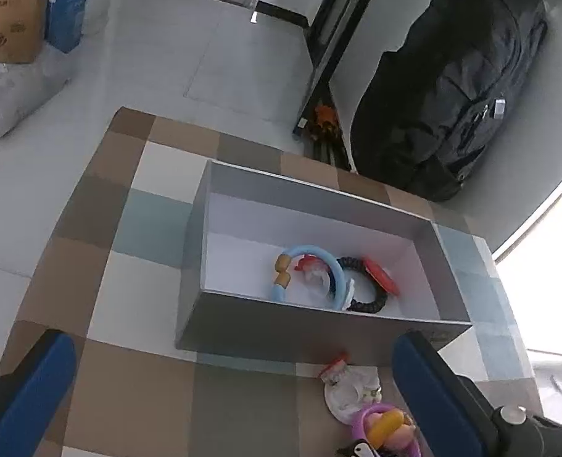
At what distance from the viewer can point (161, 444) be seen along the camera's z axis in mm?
162

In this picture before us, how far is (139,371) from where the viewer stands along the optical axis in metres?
0.183

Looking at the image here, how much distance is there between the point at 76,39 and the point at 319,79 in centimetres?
88.0

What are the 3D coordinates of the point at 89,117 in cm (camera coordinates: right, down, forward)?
(-52.3, -31.3, 92.5)

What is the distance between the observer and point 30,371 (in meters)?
0.071

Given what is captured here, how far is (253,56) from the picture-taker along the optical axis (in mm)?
1610

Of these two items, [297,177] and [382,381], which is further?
[297,177]

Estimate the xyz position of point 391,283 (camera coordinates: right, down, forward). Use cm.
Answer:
(8.8, 4.3, 29.2)

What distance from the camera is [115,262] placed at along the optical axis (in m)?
0.220

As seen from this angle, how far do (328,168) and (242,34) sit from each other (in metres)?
1.668

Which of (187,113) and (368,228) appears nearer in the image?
(368,228)

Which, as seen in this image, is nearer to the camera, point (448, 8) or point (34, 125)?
point (448, 8)

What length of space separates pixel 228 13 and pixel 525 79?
1.905 meters

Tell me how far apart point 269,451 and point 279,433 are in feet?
0.042

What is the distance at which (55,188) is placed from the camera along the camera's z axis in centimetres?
73.3

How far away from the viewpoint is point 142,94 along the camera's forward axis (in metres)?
1.091

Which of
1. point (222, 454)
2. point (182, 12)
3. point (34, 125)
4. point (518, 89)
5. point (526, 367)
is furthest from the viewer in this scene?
point (182, 12)

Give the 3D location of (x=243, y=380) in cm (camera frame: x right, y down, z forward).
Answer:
(-2.0, 8.7, 20.6)

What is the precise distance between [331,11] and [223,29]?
653 millimetres

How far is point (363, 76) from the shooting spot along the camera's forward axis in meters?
1.177

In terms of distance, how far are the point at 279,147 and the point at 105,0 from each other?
947mm

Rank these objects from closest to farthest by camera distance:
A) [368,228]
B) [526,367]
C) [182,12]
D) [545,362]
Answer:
1. [368,228]
2. [526,367]
3. [545,362]
4. [182,12]

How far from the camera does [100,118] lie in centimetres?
94.4
